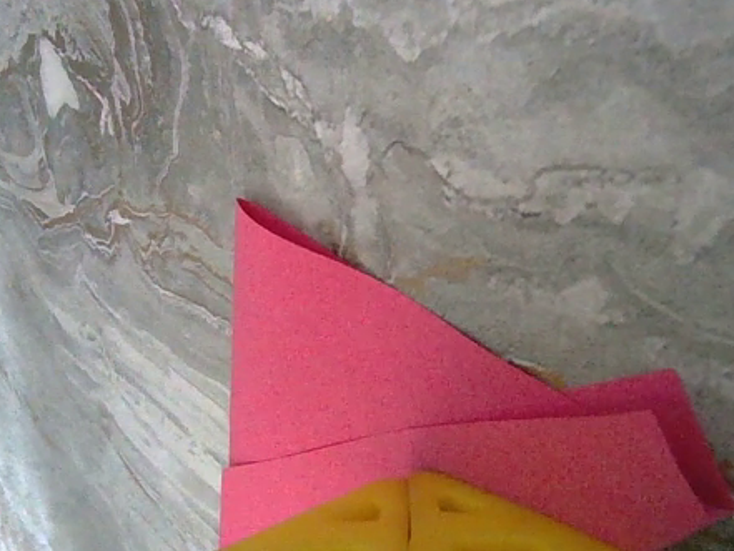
Of the two, point (288, 448) and point (408, 337), which one is farther back? point (288, 448)
Of the two, point (85, 393) and point (696, 503), which one is farther back? point (85, 393)
Of the two, point (406, 412) and point (619, 333), which one is farther back? point (406, 412)
